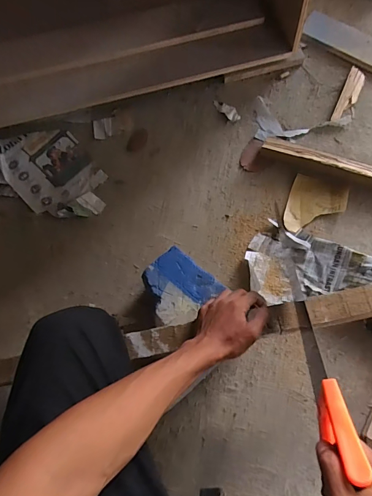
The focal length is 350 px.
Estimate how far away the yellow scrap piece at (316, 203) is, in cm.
73.2
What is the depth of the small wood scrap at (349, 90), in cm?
82.0
